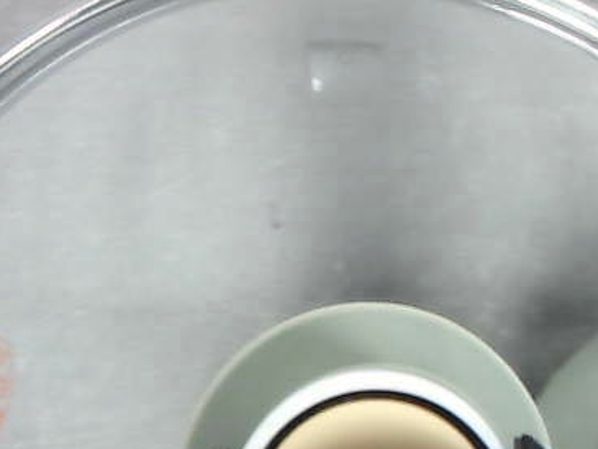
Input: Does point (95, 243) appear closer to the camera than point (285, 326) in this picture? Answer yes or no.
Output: no
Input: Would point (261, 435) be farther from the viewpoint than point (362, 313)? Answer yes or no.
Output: no
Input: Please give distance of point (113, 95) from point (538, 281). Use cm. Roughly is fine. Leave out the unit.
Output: 27
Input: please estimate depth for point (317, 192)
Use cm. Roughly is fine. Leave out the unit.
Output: 43
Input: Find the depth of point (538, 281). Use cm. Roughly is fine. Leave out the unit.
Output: 41
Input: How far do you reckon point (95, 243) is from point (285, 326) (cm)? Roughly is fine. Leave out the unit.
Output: 32
